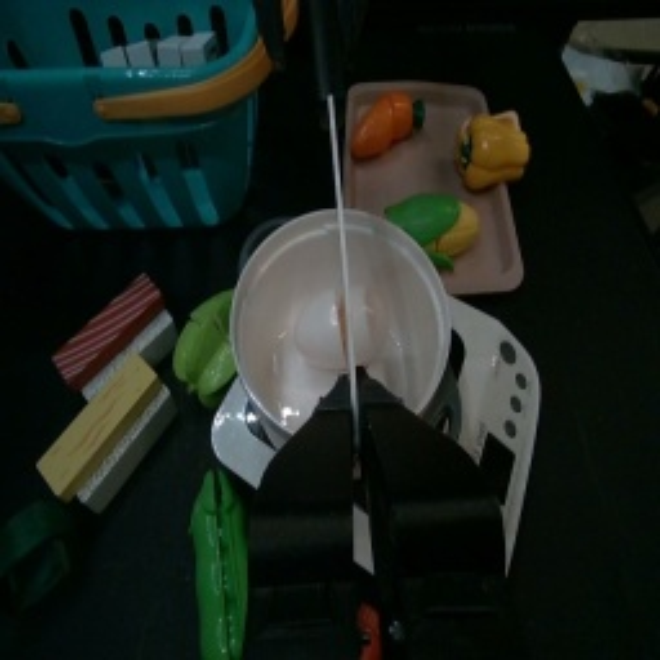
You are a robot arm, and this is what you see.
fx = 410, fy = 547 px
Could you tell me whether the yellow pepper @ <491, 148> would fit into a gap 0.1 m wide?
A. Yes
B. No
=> A.
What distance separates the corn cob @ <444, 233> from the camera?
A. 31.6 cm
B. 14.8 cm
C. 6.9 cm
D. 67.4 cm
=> A.
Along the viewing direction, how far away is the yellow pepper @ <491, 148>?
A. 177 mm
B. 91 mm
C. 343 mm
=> C.
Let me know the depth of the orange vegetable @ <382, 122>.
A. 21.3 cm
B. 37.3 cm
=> B.
